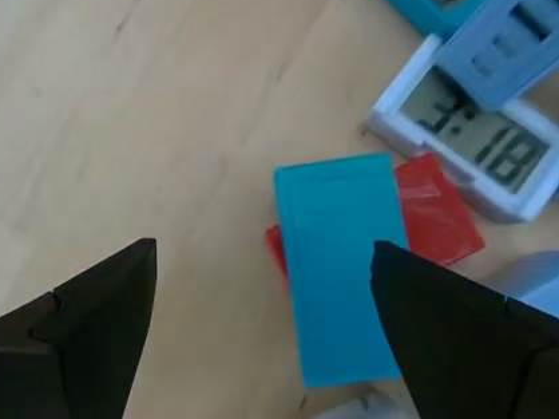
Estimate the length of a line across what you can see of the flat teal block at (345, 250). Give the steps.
Physical size ≈ 6.2 cm
Edges: (332, 160), (364, 380)
Size in the image = √((364 − 332)² + (380 − 160)²) = 222 px
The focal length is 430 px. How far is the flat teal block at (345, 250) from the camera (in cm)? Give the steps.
Depth = focal length × physical size / size in the image = 430 × 6.2 / 222 = 12.0 cm
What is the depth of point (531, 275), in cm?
13.3
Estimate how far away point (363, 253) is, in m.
0.121
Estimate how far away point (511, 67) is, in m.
0.126
